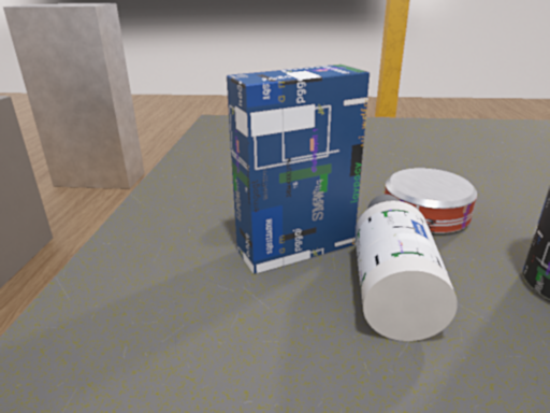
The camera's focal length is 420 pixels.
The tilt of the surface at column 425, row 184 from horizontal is 0°.
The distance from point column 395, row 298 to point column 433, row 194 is 163 millimeters.
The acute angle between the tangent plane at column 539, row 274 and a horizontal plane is 90°.
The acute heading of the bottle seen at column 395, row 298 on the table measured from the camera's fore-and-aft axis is 7°.
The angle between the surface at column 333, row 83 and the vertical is 0°.
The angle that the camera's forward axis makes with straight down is 62°.
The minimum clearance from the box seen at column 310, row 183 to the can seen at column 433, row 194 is 55 millimeters.
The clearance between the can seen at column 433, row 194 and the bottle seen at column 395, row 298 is 15 millimeters.
